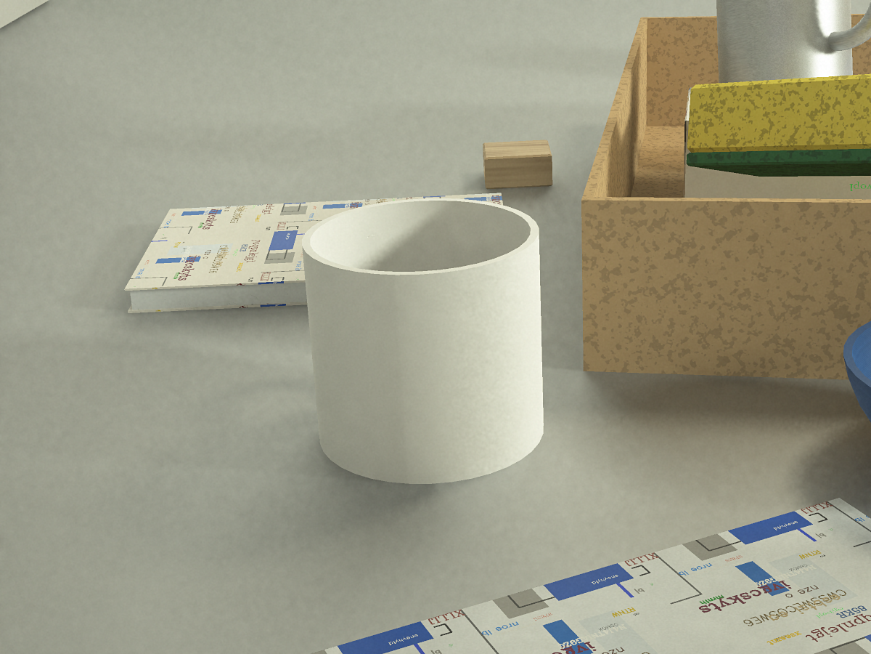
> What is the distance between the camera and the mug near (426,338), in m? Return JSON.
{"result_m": 0.489}
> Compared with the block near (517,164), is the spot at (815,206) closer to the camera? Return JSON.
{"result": true}
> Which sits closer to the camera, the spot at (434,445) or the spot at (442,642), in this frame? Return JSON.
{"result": "spot at (442,642)"}
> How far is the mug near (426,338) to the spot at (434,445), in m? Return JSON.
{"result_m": 0.041}
